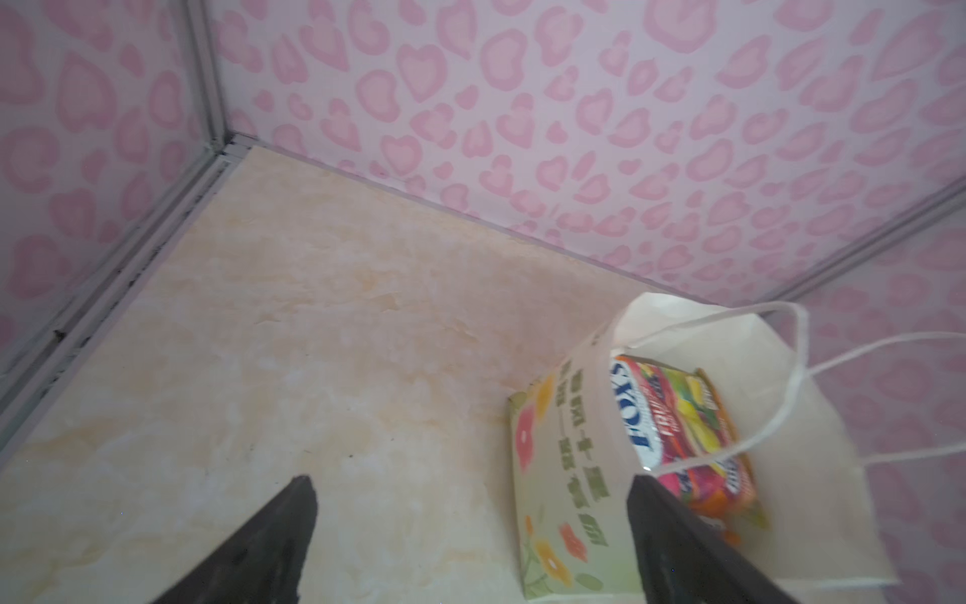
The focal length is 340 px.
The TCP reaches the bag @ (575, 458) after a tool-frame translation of 8.0 centimeters to the right, 12.2 centimeters down and 11.3 centimeters forward.
